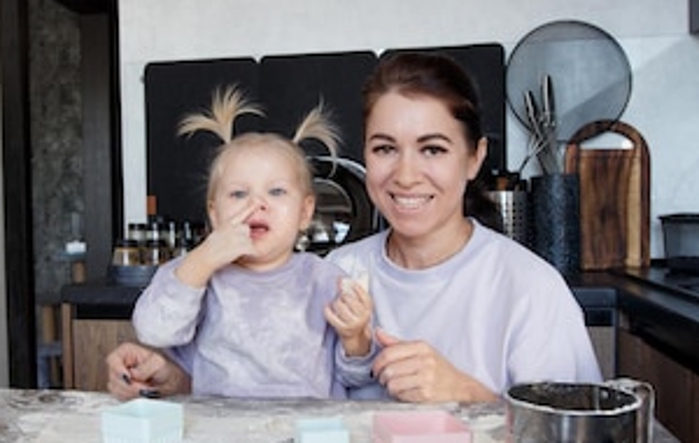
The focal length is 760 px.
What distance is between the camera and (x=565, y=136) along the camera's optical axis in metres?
2.48

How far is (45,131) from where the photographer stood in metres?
5.68

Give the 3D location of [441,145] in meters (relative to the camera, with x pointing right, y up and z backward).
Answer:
(0.16, 0.14, -1.37)

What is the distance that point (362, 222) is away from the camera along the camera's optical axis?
2420mm

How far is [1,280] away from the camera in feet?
12.5

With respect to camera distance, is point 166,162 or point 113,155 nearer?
point 166,162

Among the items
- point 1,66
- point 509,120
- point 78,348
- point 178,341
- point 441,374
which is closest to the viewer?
point 441,374

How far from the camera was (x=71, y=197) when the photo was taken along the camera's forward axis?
5.73m

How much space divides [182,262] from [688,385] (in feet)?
3.37

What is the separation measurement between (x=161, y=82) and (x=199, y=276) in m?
1.58

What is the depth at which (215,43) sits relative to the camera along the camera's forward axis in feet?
8.71

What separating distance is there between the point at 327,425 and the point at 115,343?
4.92 ft

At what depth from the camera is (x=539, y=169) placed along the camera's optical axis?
2.51 m

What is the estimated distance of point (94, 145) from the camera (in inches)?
183

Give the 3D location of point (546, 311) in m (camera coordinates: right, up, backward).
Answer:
(0.33, -0.15, -1.30)

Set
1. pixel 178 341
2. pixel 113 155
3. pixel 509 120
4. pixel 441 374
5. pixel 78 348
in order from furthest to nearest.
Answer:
pixel 113 155 > pixel 509 120 > pixel 78 348 > pixel 178 341 > pixel 441 374

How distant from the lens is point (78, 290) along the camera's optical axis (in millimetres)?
2183

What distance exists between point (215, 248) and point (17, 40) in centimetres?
318

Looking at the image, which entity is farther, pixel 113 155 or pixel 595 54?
pixel 113 155

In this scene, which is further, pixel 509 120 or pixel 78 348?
pixel 509 120

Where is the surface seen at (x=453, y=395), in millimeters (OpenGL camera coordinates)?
(148, -250, -1102)

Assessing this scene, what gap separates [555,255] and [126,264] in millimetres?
1300

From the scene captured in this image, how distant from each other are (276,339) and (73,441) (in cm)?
51
